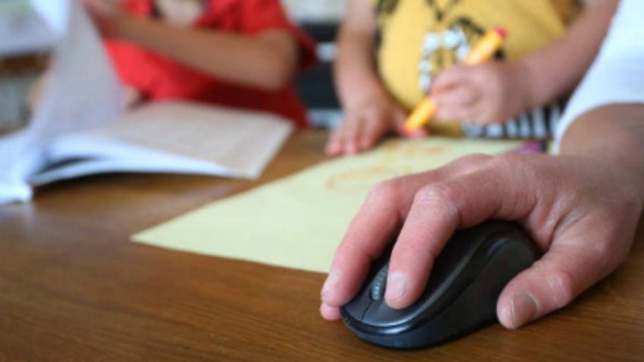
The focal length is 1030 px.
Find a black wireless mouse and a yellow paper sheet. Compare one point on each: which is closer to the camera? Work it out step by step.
Black wireless mouse: pixel (445, 290), depth ≈ 50.4 cm
Yellow paper sheet: pixel (305, 207), depth ≈ 69.5 cm
Depths: 50.4 < 69.5
Answer: black wireless mouse
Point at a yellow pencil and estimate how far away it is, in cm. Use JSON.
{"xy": [471, 60], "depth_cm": 81.2}
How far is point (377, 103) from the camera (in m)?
0.906
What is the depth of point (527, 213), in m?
0.533
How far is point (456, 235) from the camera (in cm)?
52.1
